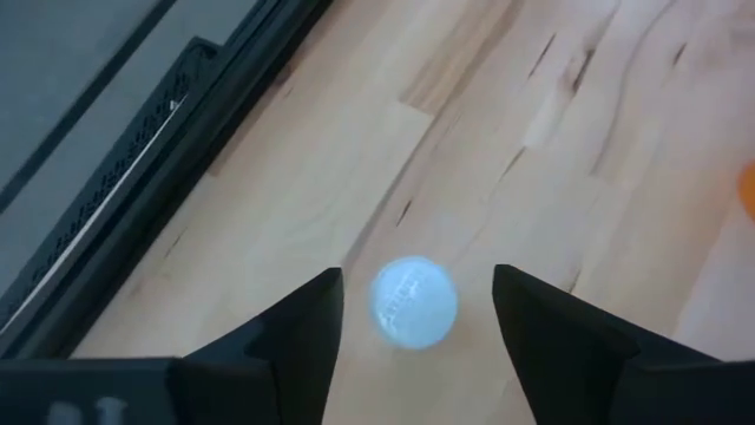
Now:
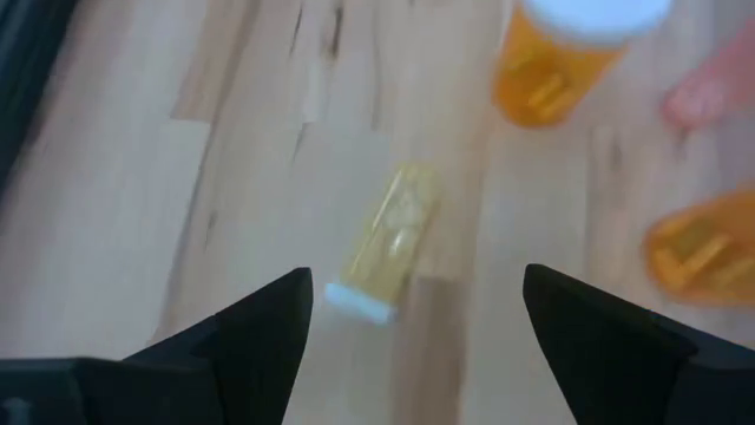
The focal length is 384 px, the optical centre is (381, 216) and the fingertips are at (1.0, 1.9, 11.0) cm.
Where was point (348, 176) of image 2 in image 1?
[554, 211]
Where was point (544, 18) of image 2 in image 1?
out of view
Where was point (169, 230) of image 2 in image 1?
[366, 200]
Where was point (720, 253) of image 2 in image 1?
out of view
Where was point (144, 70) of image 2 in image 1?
[389, 50]
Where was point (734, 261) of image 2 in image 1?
out of view
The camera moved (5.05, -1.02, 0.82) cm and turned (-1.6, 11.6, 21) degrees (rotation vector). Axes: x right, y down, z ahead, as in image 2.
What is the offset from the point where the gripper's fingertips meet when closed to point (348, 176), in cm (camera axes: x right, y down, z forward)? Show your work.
Match in image 1: (554, 211)
Lens distortion: small
Corrected for the turn = (554, 211) rotated by (1.6, -11.6, -21) degrees = (455, 157)
Parallax in x = 455 - 348 = 107 px
Pixels from centre = 455 - 381 = 74 px
Depth = (focal length × move right - pixels from centre × move ahead) / parallax = (384 × 5.05 - 74 × 0.82) / 107 = (1939.2 - 60.68) / 107 = 1878.52 / 107 = 17.6 cm
Right of the camera = (x - centre x) × depth / focal length = (348 - 381) × 17.6 / 384 = -1.5 cm
Down from the camera = (y - centre y) × depth / focal length = (176 - 216) × 17.6 / 384 = -1.8 cm
Offset = (right, down, depth) - fingertips = (-1.5, -1.8, 17.6) - (1.0, 1.9, 11.0) = (-2.5, -3.7, 6.6) cm
Would closing now pinch that exact spot? no
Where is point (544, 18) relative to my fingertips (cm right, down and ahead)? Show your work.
Match in image 1: out of view, so can't triangulate
Depth ≈ 11.2 cm
Right of the camera = (x - centre x) × depth / focal length = (544 - 381) × 11.2 / 384 = 4.8 cm
Down from the camera = (y - centre y) × depth / focal length = (18 - 216) × 11.2 / 384 = -5.8 cm
Offset = (right, down, depth) - fingertips = (4.8, -5.8, 11.2) - (1.0, 1.9, 11.0) = (3.8, -7.7, 0.2) cm
Would closing now pinch that exact spot? no
